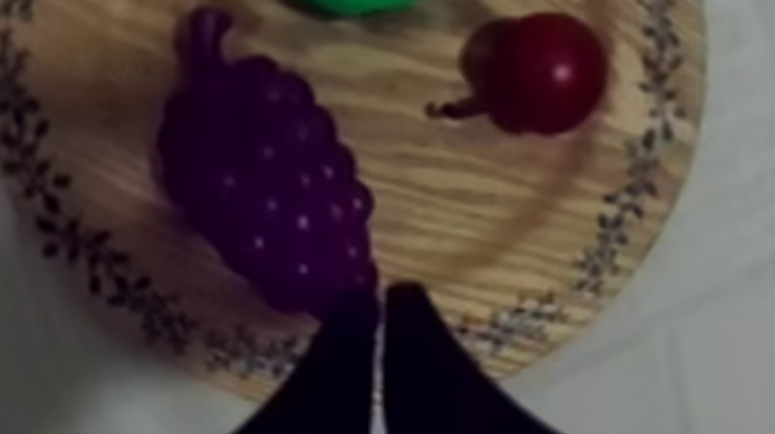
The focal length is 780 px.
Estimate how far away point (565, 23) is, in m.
0.30
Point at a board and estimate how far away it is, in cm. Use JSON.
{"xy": [487, 213], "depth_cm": 33.8}
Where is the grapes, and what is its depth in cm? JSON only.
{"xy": [269, 183], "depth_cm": 27.9}
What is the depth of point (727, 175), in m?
0.36
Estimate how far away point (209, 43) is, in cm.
28.6
